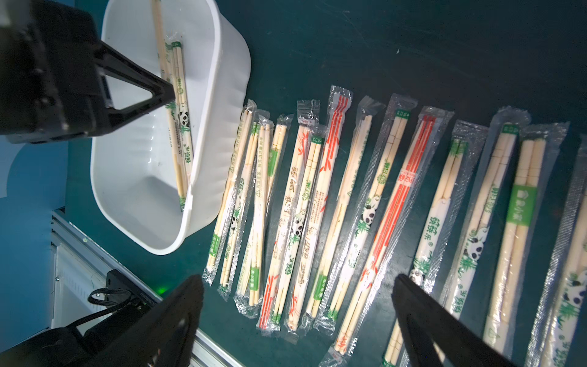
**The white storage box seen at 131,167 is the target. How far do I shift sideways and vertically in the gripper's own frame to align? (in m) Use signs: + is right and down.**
-0.222, 0.029

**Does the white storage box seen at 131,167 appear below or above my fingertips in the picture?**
above

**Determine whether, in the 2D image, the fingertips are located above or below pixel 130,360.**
above

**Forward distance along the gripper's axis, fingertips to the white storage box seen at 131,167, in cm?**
19.1

